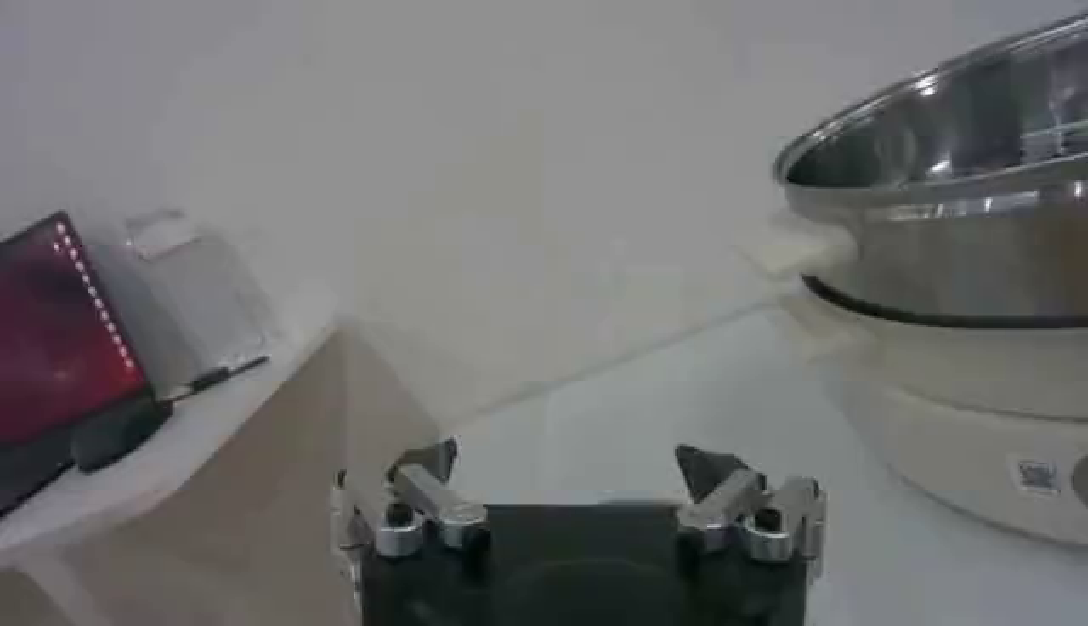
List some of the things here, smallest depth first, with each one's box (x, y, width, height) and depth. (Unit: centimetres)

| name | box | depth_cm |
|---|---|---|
| stainless steel steamer pot | [774, 15, 314, 313] | 23.7 |
| white electric cooker | [738, 14, 350, 530] | 26.3 |
| black pen | [165, 356, 105, 47] | 64.4 |

